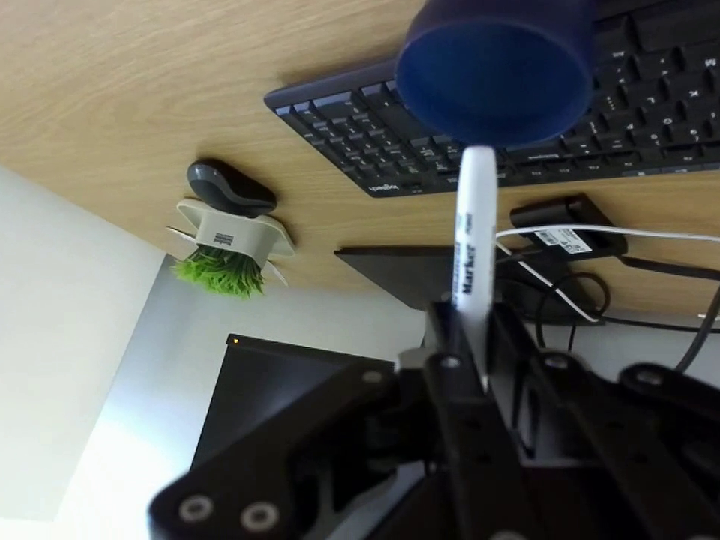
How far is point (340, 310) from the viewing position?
3.163 ft

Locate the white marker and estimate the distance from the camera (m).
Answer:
(475, 226), 0.158 m

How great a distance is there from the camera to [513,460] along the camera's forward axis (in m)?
0.086

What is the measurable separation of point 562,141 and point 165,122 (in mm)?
357

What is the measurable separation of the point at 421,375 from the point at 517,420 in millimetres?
28

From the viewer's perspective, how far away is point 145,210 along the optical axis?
0.790 meters

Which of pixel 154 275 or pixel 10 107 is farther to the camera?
pixel 154 275

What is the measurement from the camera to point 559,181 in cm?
39.5

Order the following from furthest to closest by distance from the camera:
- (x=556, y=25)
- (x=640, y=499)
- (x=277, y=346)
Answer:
(x=277, y=346)
(x=556, y=25)
(x=640, y=499)

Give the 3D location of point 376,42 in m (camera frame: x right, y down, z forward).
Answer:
(0.011, -0.140, 0.338)

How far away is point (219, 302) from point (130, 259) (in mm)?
192

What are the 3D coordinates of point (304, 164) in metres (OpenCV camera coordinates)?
(-0.053, -0.100, 0.522)

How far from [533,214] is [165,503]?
42.0 cm

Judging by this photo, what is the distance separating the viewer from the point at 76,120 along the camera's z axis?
56.8cm

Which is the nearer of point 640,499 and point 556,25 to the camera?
point 640,499

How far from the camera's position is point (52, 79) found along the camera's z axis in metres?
0.499

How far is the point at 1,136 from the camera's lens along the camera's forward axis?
2.210 ft

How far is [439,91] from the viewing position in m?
0.245
